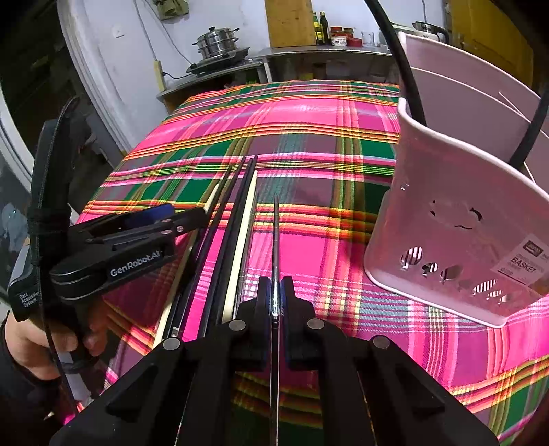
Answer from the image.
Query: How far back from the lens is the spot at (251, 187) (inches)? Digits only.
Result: 8.1
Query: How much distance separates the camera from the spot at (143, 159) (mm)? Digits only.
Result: 328
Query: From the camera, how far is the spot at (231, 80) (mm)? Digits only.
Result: 1044
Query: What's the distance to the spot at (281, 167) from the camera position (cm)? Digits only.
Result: 21.5
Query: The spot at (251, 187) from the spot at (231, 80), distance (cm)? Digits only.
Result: 123.3
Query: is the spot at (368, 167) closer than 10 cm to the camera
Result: No.
